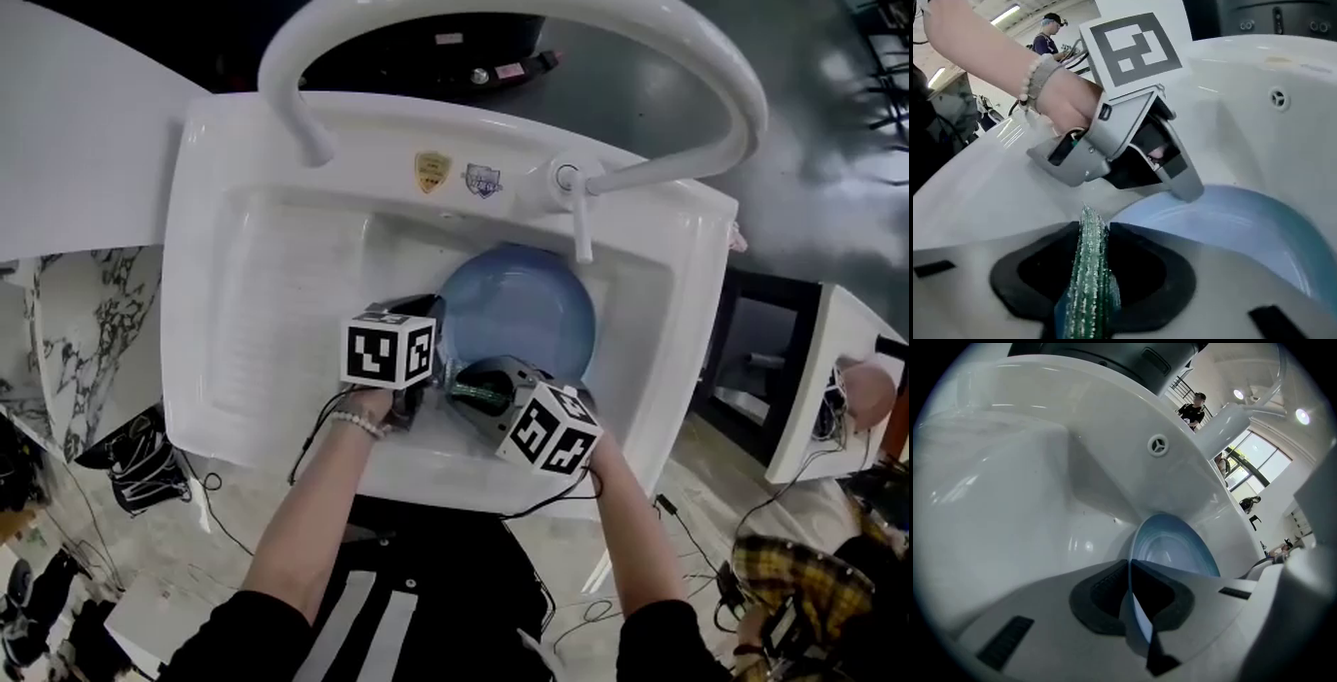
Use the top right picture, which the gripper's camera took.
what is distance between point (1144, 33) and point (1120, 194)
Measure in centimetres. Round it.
18 cm
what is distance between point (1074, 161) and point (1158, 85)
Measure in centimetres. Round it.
9 cm
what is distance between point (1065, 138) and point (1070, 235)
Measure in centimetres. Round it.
8 cm
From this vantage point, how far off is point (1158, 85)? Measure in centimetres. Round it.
9 cm
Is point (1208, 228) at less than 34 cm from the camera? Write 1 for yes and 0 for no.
1
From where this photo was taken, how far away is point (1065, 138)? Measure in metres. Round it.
0.12 m
